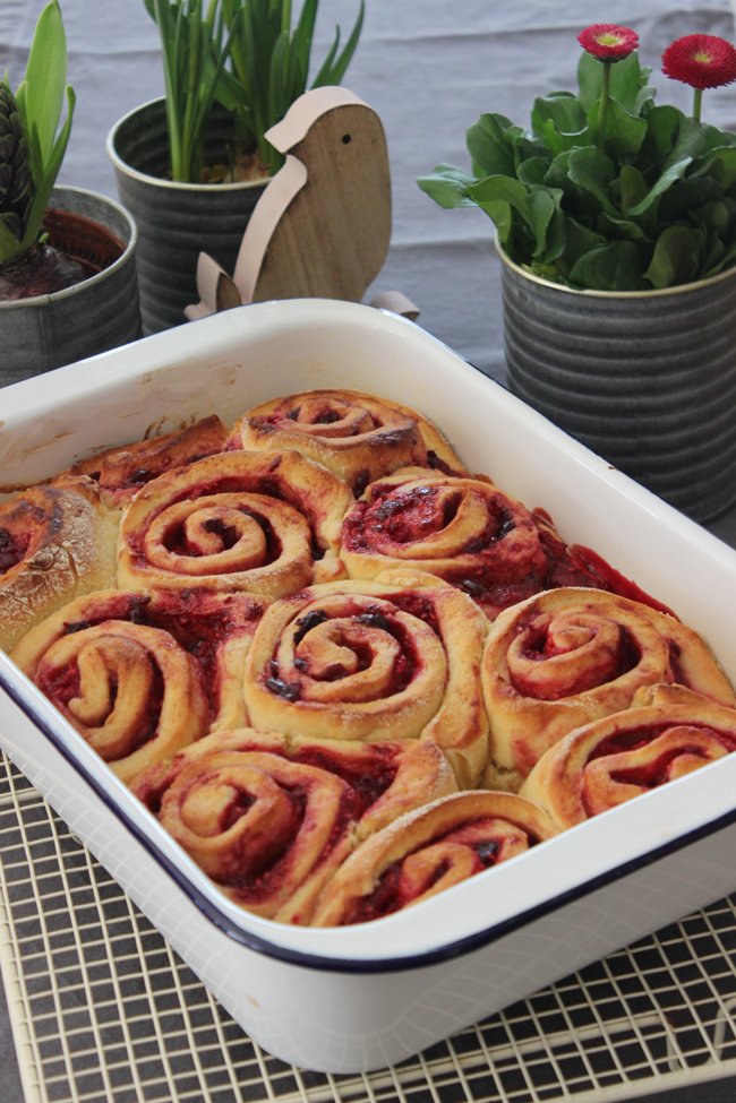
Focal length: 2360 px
6.7 cm: is the wooden bird ornament wider than that? Format: JSON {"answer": true}
What's the overall length of the galvanized tin pot @ (174, 210)? Measure in cm. Format: JSON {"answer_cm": 9.7}
I'd like the real length of the baked sweet roll @ (284, 808), please. Measure in cm. Format: JSON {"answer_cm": 9.3}
